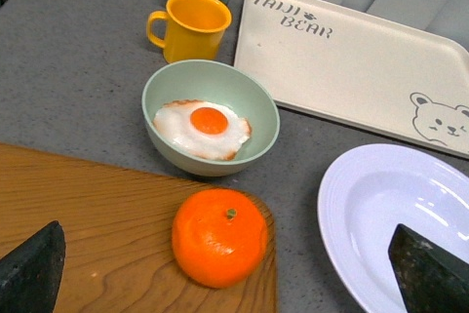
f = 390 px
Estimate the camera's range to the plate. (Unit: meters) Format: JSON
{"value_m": 0.393}
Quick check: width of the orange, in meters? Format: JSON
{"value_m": 0.073}
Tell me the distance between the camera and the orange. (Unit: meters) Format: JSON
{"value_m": 0.277}
